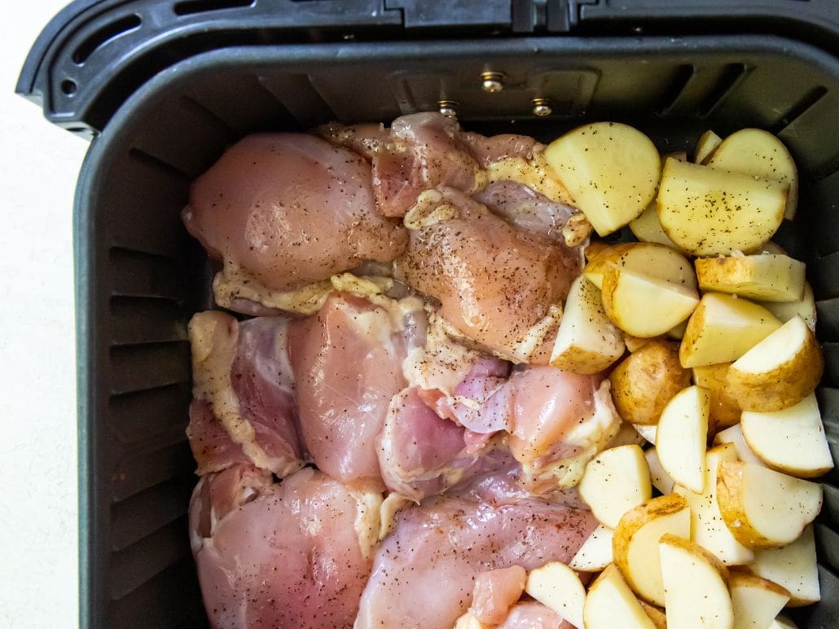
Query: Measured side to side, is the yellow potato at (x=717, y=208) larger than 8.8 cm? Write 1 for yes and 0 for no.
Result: 0
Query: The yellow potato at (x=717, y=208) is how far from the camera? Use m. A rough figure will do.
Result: Approximately 0.41 m.
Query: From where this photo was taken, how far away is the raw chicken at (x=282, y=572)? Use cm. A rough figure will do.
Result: Approximately 44 cm.
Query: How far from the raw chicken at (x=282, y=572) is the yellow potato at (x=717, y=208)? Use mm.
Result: Approximately 186 mm.
